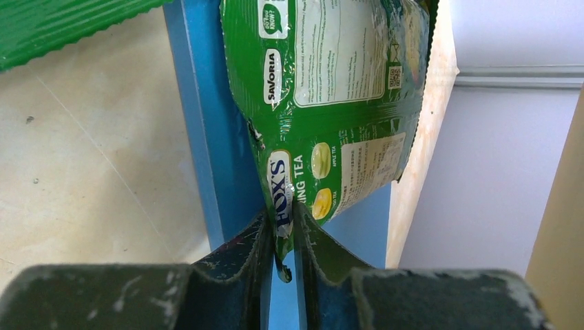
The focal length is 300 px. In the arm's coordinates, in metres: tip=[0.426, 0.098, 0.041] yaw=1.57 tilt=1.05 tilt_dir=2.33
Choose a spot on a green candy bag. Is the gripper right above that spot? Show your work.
Green candy bag: at (327, 56)
Going straight down, the gripper lands at: (284, 207)
Gap right in the image ≈ 0.018 m
Gap up in the image ≈ 0.073 m
Image right, in the arm's axes = (cos(yaw), sin(yaw)) = (cos(1.57), sin(1.57)) = (0.001, 1.000)
Image up, in the arm's axes = (-sin(yaw), cos(yaw)) = (-1.000, 0.001)
Move = gap right × image right + gap up × image up = 0.018 × (0.001, 1.000) + 0.073 × (-1.000, 0.001) = (-0.073, 0.018) m
Target = tip + move = (0.426, 0.098) + (-0.073, 0.018) = (0.353, 0.116) m
Distance to move = √((-0.073)² + 0.018²) = 0.075 m
Lined up (within 0.02 m)? 0.075 ≥ 0.02, so no
